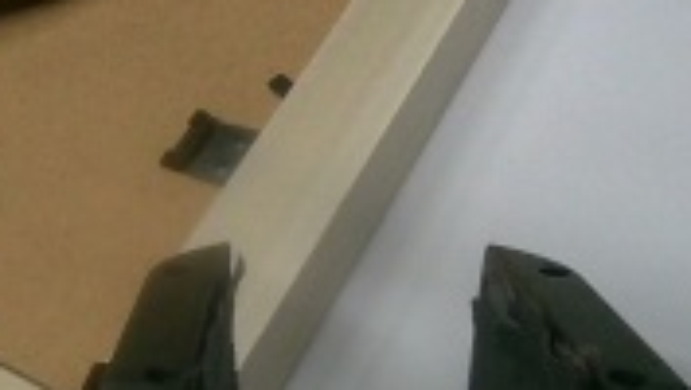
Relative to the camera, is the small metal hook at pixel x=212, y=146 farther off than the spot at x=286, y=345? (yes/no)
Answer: yes
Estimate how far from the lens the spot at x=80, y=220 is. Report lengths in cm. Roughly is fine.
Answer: ~16 cm
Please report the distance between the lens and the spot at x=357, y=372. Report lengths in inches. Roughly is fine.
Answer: ~6 in
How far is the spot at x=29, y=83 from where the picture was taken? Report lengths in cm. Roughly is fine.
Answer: ~19 cm
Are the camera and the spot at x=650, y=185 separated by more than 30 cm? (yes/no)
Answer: no
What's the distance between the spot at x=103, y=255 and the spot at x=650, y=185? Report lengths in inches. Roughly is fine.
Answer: ~4 in
